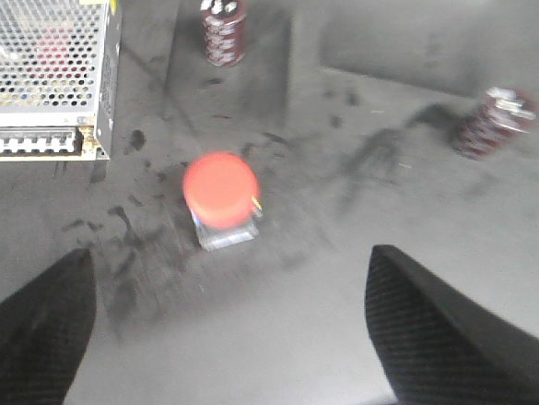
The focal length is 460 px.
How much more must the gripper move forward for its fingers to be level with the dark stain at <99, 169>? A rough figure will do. 20 cm
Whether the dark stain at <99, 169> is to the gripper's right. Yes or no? no
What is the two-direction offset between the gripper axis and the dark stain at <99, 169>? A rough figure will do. left by 9 cm / down by 5 cm
